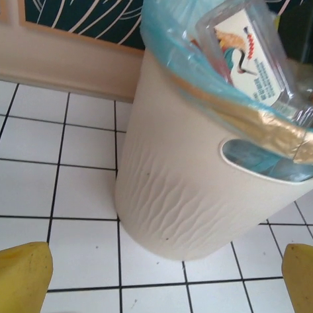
With depth held fixed, what translation aligns the gripper with the printed label near (251,56)? A rough figure will do.
=> right by 7 centimetres; up by 5 centimetres
From fingertips to the bin near (178,178), what's the distance? A rough figure will do.
=> 17 centimetres
What distance along the pointing axis separates the jaws from the printed label near (251,56)? A rough figure will do.
=> 15 centimetres
